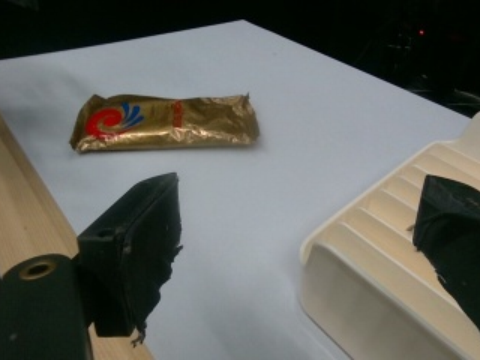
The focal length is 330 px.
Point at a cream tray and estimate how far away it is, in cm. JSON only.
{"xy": [377, 302], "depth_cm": 15.2}
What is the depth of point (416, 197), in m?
0.243
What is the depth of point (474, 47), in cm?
164.2
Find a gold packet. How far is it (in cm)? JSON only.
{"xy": [125, 122], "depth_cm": 34.7}
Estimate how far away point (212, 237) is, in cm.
27.2
